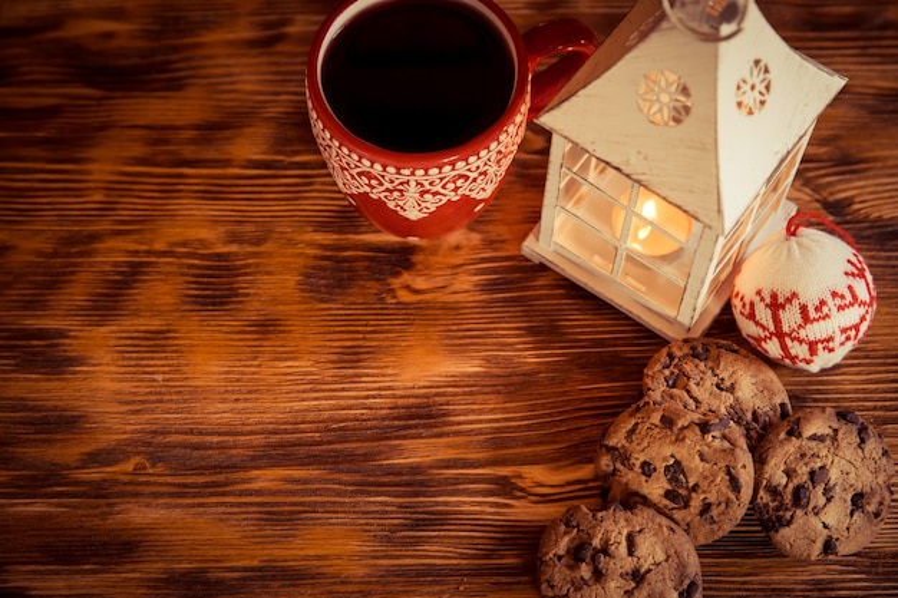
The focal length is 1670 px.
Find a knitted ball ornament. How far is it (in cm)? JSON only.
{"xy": [804, 296], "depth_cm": 75.6}
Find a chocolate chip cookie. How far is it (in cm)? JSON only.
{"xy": [679, 466], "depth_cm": 74.3}
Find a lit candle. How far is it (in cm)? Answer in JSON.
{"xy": [653, 225], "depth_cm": 74.6}
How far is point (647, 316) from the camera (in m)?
0.804
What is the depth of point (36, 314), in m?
0.826
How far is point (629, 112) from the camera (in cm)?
69.4
